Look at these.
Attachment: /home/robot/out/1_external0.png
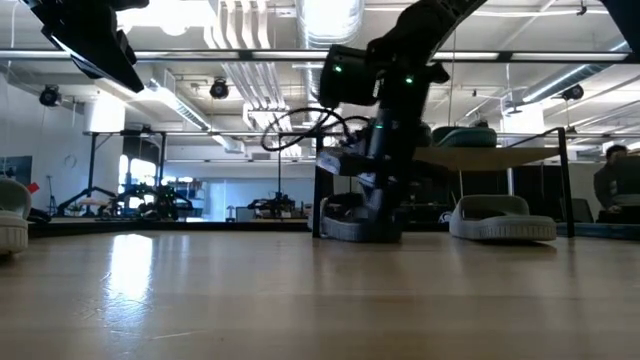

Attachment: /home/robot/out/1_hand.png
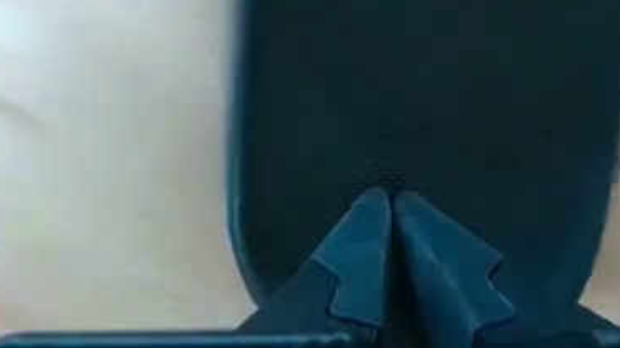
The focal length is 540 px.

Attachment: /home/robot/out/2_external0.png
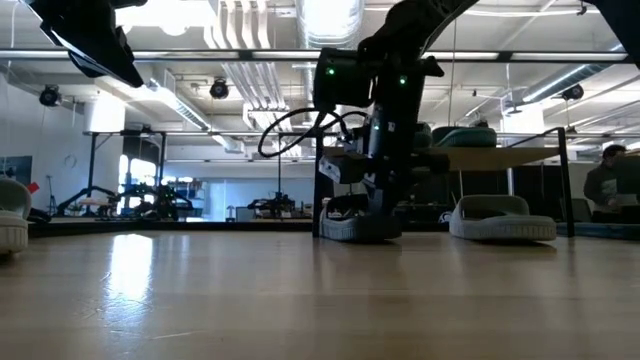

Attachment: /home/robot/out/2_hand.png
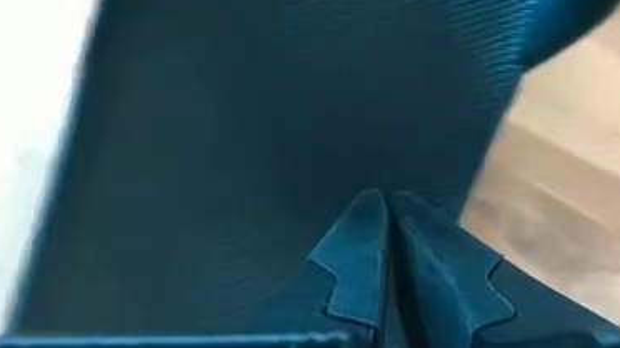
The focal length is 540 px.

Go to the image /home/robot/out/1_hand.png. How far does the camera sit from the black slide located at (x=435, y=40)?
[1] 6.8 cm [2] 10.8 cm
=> [2]
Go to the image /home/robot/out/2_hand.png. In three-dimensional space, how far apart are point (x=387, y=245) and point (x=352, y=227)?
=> 0.6 cm
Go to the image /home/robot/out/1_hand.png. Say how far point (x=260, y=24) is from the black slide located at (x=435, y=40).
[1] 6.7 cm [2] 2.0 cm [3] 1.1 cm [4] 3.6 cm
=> [4]
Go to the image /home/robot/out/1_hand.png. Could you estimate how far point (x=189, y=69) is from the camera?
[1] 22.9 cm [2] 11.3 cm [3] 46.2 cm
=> [2]
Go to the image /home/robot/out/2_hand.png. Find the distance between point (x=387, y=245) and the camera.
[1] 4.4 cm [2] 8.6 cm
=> [2]
